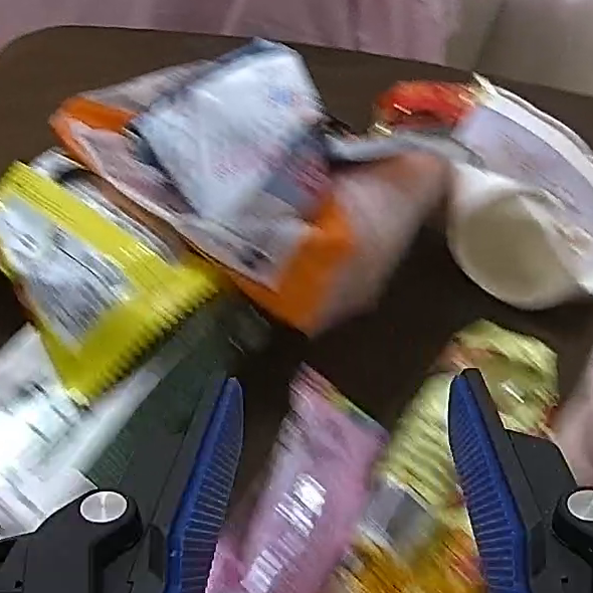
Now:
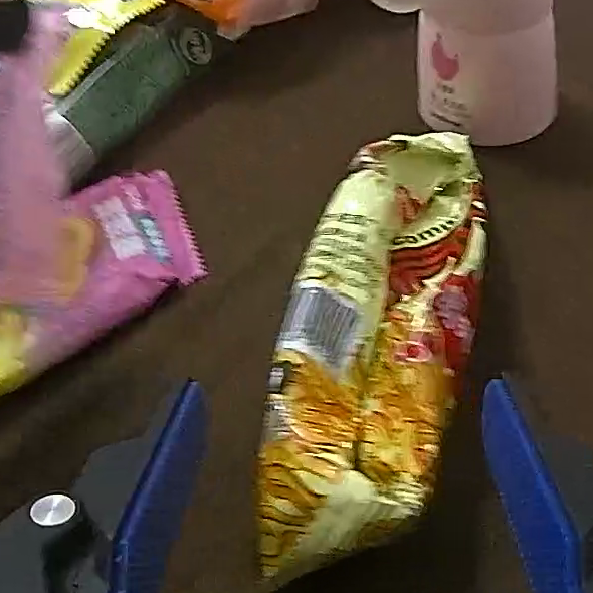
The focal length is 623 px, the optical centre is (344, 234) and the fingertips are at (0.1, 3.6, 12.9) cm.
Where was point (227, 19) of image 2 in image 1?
[298, 328]
